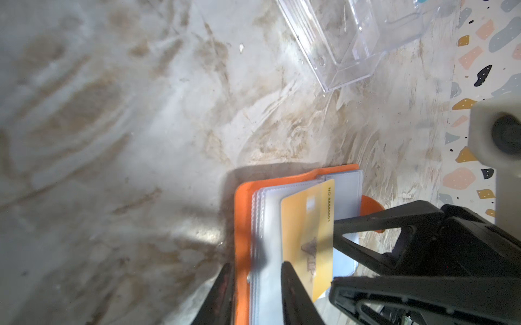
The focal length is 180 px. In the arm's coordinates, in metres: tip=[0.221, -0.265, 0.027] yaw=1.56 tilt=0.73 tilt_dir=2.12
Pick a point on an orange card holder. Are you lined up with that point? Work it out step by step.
Orange card holder: pixel (242, 225)
Where the gripper would land if lowered vertically: (246, 269)
Gap right in the picture ≈ -0.001 m
Gap up in the picture ≈ 0.023 m
Picture right, in the arm's axes = (cos(yaw), sin(yaw)) = (cos(1.56), sin(1.56)) = (0.011, 1.000)
Picture up, in the arm's axes = (-sin(yaw), cos(yaw)) = (-1.000, 0.011)
Move = gap right × picture right + gap up × picture up = -0.001 × (0.011, 1.000) + 0.023 × (-1.000, 0.011) = (-0.023, -0.001) m
Target = tip + move = (0.221, -0.265) + (-0.023, -0.001) = (0.198, -0.266) m
Distance to move = √((-0.023)² + (-0.001)²) = 0.023 m
Lined up (within 0.02 m)? 0.023 ≥ 0.02, so no
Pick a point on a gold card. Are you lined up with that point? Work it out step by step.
Gold card: pixel (307, 225)
Where the gripper would land if lowered vertically: (246, 269)
Gap right in the picture ≈ 0.045 m
Gap up in the picture ≈ 0.014 m
Picture right, in the arm's axes = (cos(yaw), sin(yaw)) = (cos(1.56), sin(1.56)) = (0.011, 1.000)
Picture up, in the arm's axes = (-sin(yaw), cos(yaw)) = (-1.000, 0.011)
Move = gap right × picture right + gap up × picture up = 0.045 × (0.011, 1.000) + 0.014 × (-1.000, 0.011) = (-0.014, 0.045) m
Target = tip + move = (0.221, -0.265) + (-0.014, 0.045) = (0.207, -0.220) m
Distance to move = √((-0.014)² + 0.045²) = 0.047 m
Lined up (within 0.02 m)? 0.047 ≥ 0.02, so no
